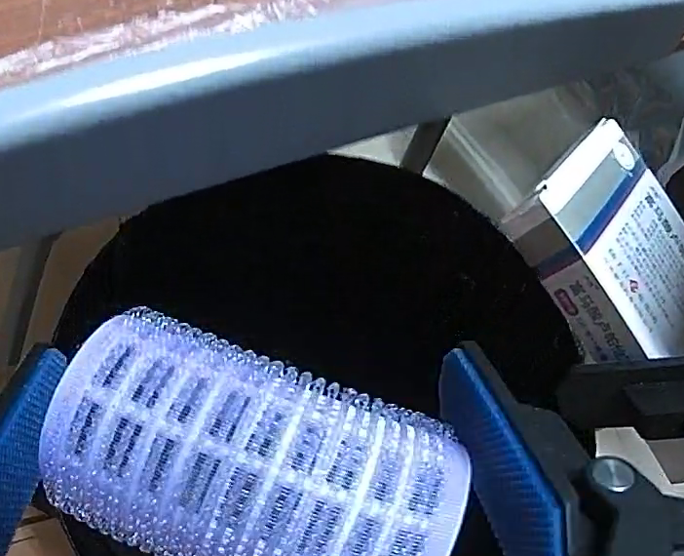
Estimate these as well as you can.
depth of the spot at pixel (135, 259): 24.8 centimeters
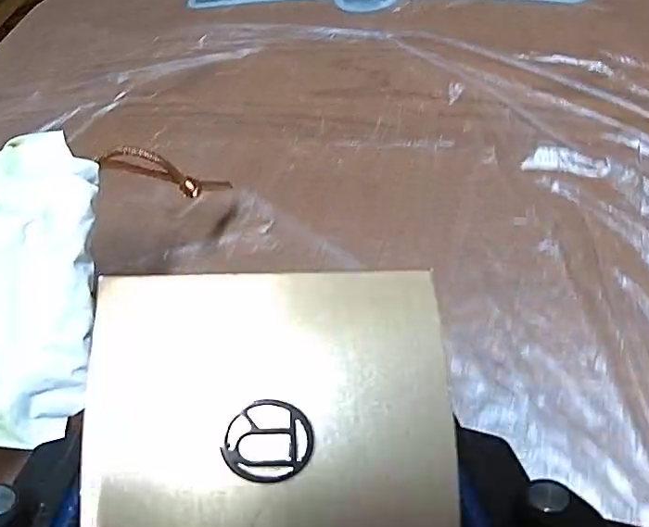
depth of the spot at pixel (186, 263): 23.9 centimeters
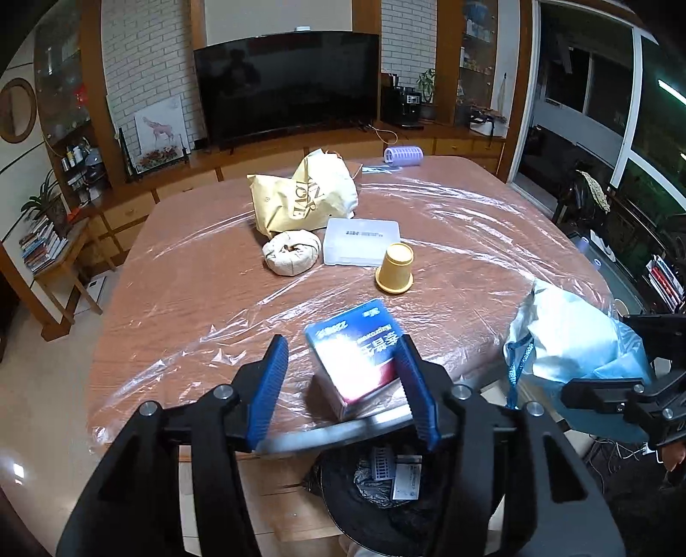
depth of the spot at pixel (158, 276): 27.0 centimeters
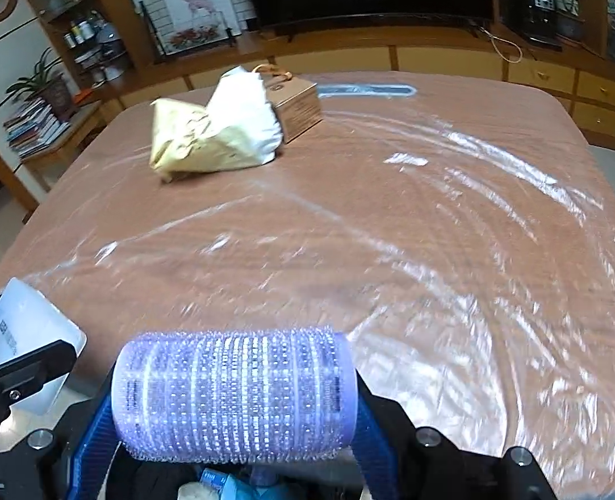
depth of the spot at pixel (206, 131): 29.4 centimeters
